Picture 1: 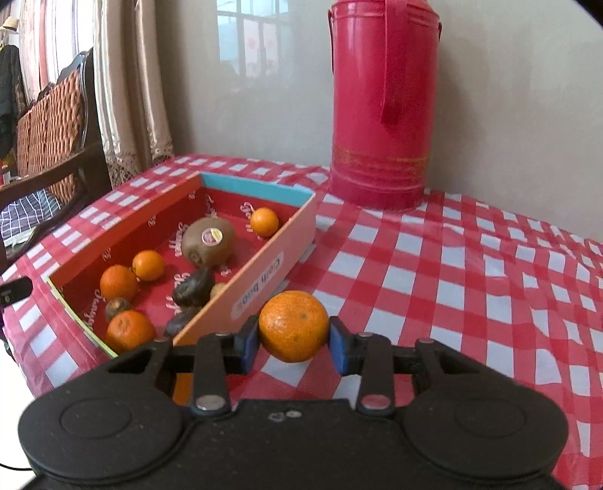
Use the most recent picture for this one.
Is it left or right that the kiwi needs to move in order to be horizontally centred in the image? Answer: right
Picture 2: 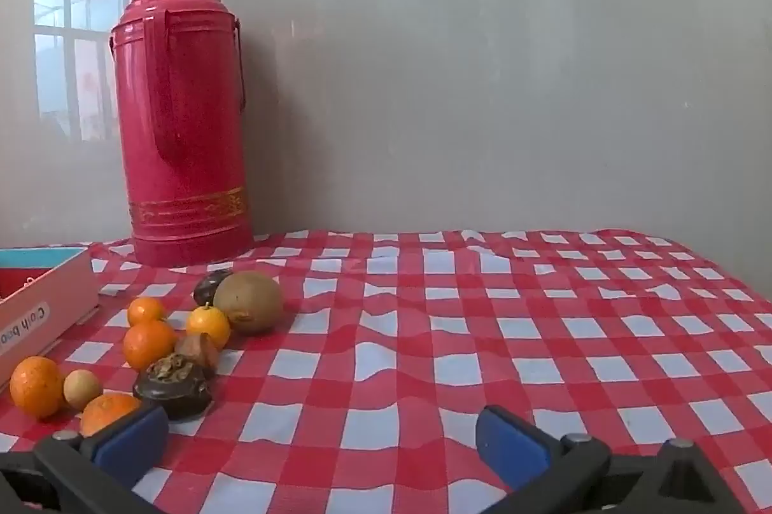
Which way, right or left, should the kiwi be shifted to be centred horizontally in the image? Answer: right
